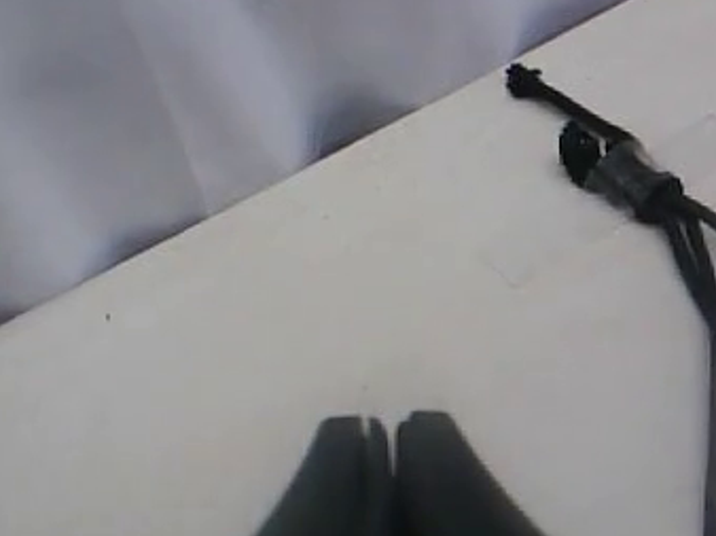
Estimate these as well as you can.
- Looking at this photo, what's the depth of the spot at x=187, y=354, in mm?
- 490 mm
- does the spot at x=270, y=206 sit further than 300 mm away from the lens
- yes
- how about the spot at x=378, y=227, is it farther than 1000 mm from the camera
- no
